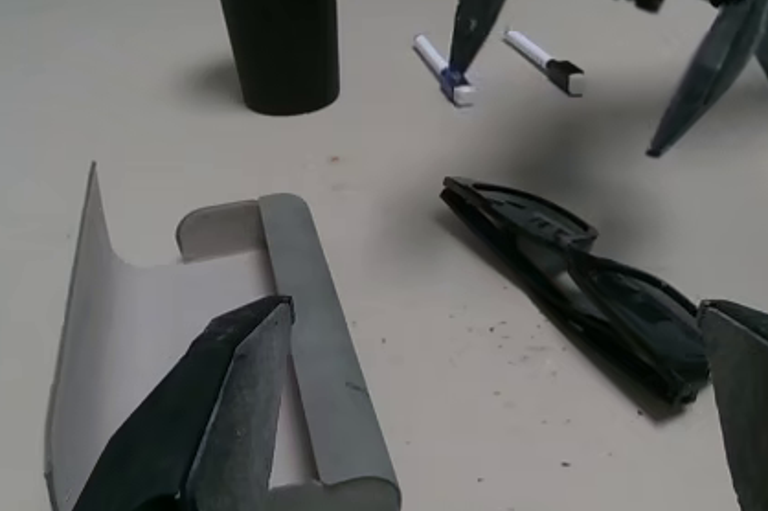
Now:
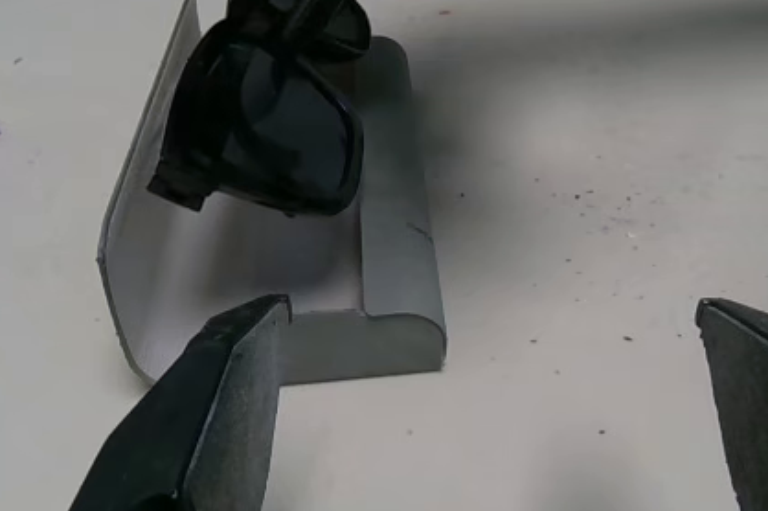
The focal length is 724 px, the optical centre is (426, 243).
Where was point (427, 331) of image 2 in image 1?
[381, 490]
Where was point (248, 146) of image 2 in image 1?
moved
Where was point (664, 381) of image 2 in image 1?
[606, 501]
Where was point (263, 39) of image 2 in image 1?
moved
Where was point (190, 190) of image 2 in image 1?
moved
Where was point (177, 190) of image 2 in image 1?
moved
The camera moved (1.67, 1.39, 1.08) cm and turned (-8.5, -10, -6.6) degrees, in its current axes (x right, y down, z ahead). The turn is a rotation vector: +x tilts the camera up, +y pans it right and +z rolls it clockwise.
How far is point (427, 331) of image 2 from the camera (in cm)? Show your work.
Match in image 1: (381, 490)
Lens distortion: small
With the camera's turn undone = (381, 490) rotated by (8.5, 10, 6.6) degrees = (486, 376)
Parallax in x = 486 - 427 = 59 px
Pixels from centre = 486 - 426 = 60 px
Depth = (focal length * move right - pixels from centre * move ahead) / parallax = (724 * 1.67 - 60 * 1.08) / 59 = (1209.08 - 64.8) / 59 = 1144.28 / 59 = 19.4 cm
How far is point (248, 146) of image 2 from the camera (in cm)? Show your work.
Match in image 1: it moved, so can't triangulate
Depth ~ 17.6 cm
